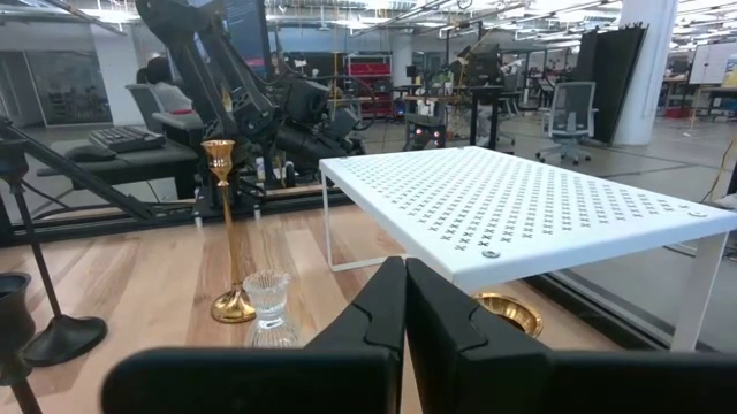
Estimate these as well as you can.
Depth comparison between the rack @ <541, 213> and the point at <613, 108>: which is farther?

the point at <613, 108>

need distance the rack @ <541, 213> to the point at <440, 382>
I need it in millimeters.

Just about 229 mm.

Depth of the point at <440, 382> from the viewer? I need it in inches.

Roughly 2.7 in from the viewpoint.

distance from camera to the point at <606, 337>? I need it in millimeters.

That's 375 mm.

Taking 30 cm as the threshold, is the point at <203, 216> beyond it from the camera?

Yes

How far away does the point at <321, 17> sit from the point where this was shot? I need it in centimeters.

The camera is 407.8 cm from the point at <321, 17>.

